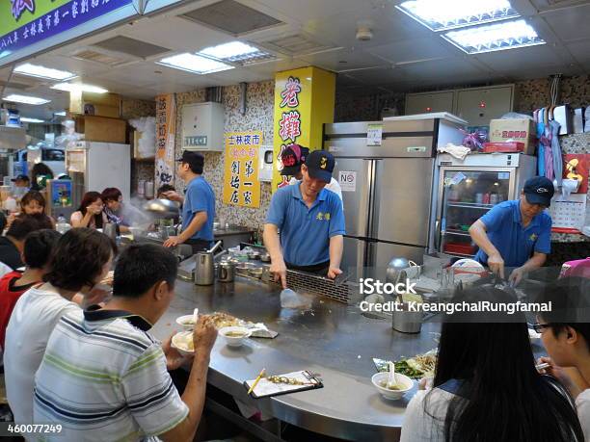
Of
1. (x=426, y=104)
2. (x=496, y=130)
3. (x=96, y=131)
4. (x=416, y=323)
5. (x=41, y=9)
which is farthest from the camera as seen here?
(x=96, y=131)

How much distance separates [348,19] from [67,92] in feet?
19.2

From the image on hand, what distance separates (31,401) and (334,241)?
1.93 m

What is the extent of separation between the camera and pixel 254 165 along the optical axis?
20.1ft

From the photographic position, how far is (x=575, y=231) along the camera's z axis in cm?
445

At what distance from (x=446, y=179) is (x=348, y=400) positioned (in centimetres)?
354

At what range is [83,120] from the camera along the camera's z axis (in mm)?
7473

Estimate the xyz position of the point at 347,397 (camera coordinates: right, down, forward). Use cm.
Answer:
(18, 59, 147)

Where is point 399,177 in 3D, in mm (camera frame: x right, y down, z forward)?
(1148, -476, 4820)

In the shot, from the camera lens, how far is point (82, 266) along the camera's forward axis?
182 centimetres

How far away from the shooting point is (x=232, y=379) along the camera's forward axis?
159cm

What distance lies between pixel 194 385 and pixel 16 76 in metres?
6.53

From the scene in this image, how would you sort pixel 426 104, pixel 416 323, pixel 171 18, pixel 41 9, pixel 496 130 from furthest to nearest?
pixel 426 104, pixel 496 130, pixel 171 18, pixel 41 9, pixel 416 323

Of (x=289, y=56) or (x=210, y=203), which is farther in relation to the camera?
(x=289, y=56)

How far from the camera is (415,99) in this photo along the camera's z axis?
5684 millimetres

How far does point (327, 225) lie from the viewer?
3.10 m

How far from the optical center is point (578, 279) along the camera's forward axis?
1180 mm

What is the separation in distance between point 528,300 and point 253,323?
1205 millimetres

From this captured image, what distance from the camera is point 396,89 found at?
588 cm

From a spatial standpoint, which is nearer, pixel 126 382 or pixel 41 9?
pixel 126 382

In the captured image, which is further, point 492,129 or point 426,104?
point 426,104

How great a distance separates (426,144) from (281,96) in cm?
186

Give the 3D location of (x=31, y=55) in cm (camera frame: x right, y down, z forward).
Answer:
(-176, -111, 294)
